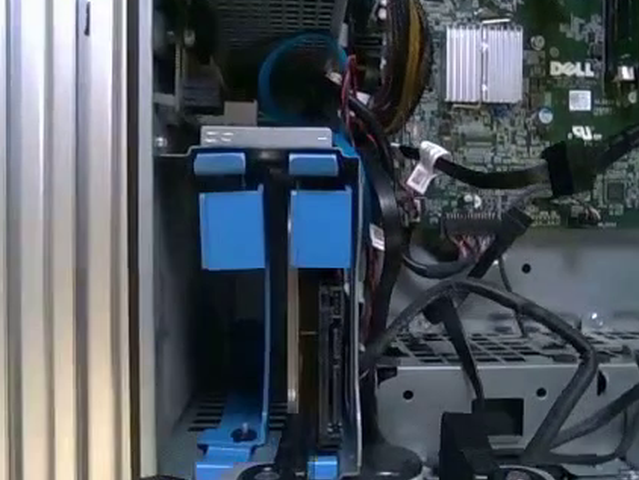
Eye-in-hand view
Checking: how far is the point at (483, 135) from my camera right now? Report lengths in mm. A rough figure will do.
342
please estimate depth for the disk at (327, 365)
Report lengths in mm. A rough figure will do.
210
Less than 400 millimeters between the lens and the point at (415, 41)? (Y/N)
Y
